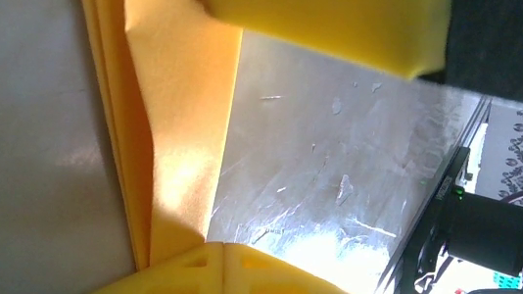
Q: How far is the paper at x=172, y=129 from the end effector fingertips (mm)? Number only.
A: 40
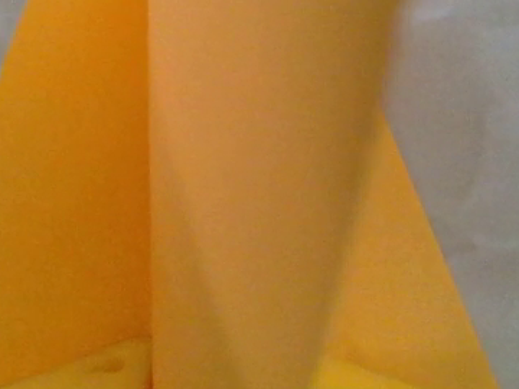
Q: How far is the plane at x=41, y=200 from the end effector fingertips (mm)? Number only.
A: 38
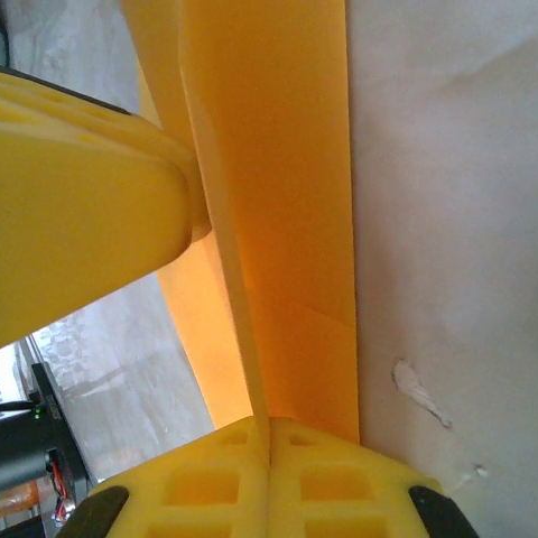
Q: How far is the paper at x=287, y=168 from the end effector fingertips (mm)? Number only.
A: 56
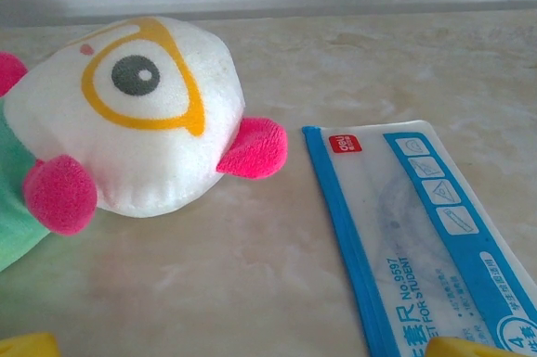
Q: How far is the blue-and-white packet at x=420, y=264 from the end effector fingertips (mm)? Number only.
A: 117
